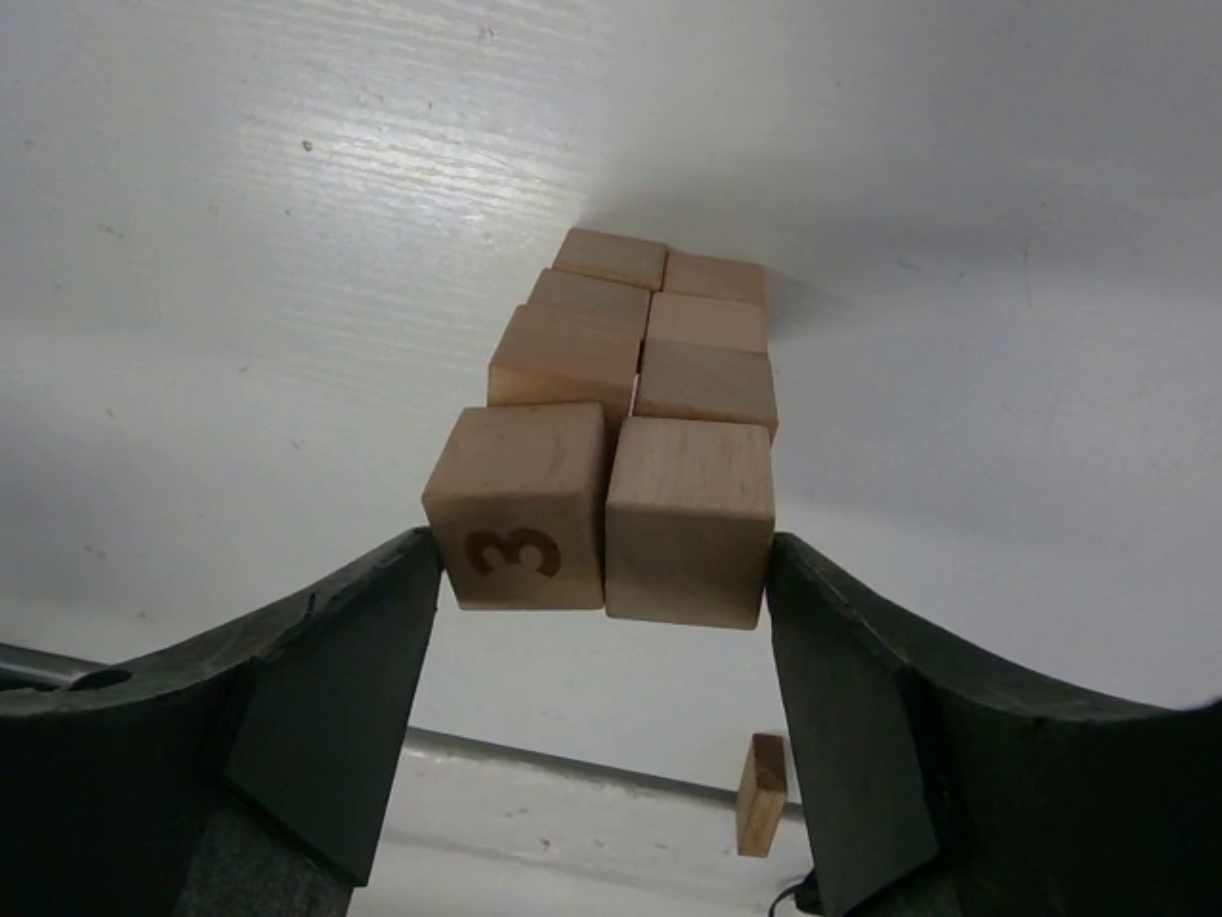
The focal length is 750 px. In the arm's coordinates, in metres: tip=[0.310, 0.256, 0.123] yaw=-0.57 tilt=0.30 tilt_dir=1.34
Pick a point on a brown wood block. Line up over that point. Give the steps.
Brown wood block: at (690, 381)
Going straight down, the gripper lands at: (599, 548)
Gap right in the image ~ 0.016 m
Gap up in the image ~ 0.021 m
Image right, in the arm's axes = (cos(yaw), sin(yaw)) = (cos(-0.57), sin(-0.57)) = (0.842, -0.540)
Image up, in the arm's axes = (-sin(yaw), cos(yaw)) = (0.540, 0.842)
Move = gap right * image right + gap up * image up = 0.016 * (0.842, -0.540) + 0.021 * (0.540, 0.842) = (0.025, 0.009) m
Goal = tip + move = (0.310, 0.256) + (0.025, 0.009) = (0.335, 0.265) m
Length of the move = sqrt(0.025**2 + 0.009**2) = 0.027 m
Lined up before moving (within 0.02 m)? 0.027 >= 0.02, so no
